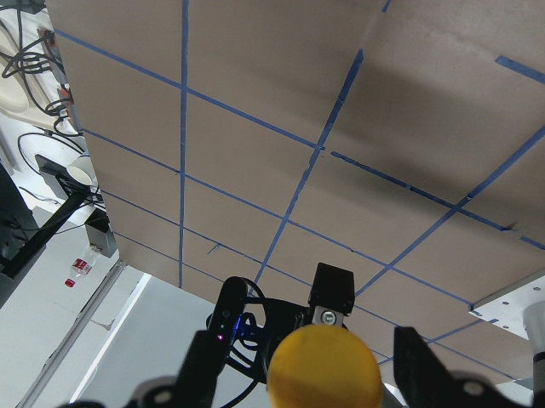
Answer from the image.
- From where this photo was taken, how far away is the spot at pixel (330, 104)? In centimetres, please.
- 56.0 centimetres
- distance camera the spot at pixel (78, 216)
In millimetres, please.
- 1347 millimetres
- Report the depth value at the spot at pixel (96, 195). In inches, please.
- 47.6 inches
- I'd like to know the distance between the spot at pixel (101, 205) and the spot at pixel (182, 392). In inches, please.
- 49.1 inches
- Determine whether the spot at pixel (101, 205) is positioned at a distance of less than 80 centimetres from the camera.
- no
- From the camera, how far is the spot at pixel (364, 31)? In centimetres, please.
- 46.2 centimetres
